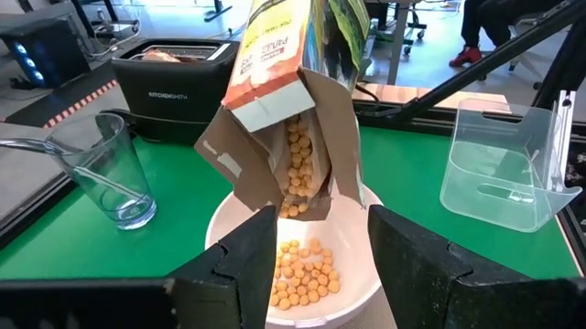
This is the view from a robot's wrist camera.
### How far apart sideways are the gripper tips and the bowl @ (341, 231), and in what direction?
right: 4.3 centimeters

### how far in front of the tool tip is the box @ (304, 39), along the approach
roughly 6.5 centimeters

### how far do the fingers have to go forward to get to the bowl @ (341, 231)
roughly 21.0 centimeters

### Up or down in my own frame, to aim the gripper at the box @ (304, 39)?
up

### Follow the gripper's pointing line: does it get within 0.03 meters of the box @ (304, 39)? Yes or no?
no

